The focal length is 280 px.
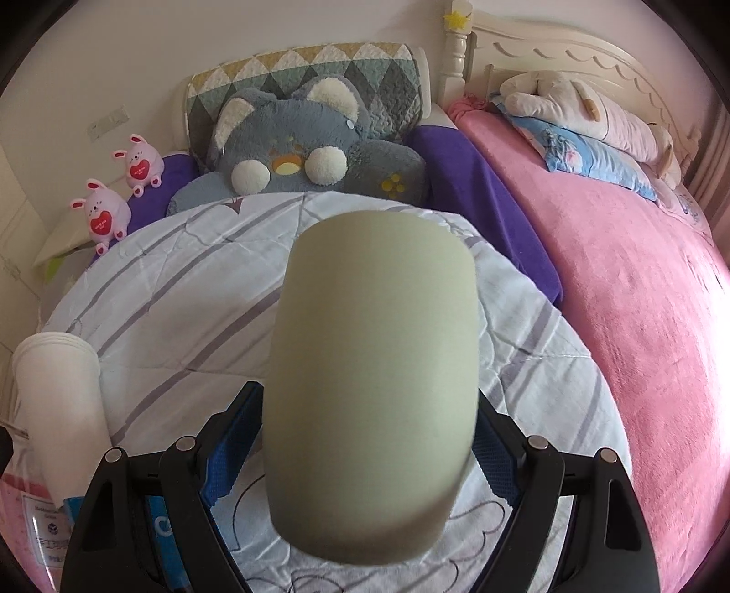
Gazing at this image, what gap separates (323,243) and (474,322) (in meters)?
0.054

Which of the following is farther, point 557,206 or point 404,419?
point 557,206

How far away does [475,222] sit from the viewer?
41.2cm

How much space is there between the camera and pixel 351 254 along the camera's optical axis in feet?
0.259

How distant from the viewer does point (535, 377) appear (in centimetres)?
12.8

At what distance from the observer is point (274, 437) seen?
0.073 metres

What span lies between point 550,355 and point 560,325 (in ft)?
0.088

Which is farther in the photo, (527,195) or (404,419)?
(527,195)

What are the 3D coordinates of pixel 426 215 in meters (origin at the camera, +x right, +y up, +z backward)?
(0.050, 0.072, -0.198)

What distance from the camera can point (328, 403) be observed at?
67 millimetres

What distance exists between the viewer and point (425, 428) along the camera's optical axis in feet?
0.219

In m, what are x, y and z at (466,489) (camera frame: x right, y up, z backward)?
(0.048, -0.080, -0.102)

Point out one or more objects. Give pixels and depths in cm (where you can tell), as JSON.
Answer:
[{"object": "pale green cup", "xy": [373, 388], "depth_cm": 6.7}, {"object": "pink bed", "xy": [638, 283]}]

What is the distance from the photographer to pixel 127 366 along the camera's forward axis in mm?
135

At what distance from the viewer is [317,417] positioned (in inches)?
2.65

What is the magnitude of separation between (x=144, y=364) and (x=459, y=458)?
177mm

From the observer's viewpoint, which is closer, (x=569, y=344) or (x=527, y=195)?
(x=569, y=344)

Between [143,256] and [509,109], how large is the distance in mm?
892
